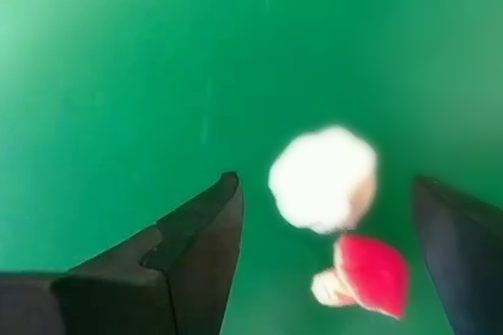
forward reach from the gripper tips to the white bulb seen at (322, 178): 3.0 centimetres
